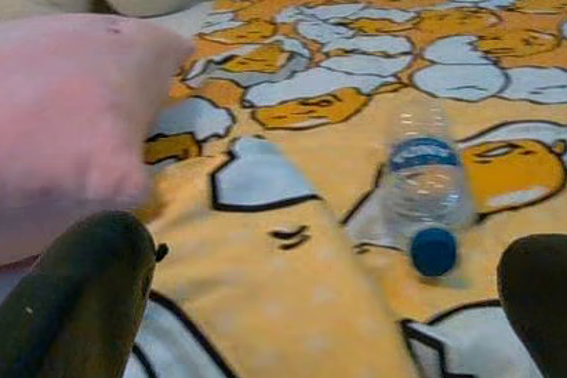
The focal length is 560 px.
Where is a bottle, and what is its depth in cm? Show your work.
Position in the image: (429, 206)
Edges: (386, 185), (468, 185)
Size in the image = 468 - 386 = 82 px
True size ≈ 5.4 cm
Depth = focal length · true size / size in the image = 560 · 5.4 / 82 = 36.9 cm
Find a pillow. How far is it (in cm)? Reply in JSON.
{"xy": [15, 141], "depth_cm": 33.2}
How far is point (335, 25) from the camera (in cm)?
91.2
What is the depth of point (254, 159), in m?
0.36
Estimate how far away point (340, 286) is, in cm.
29.8
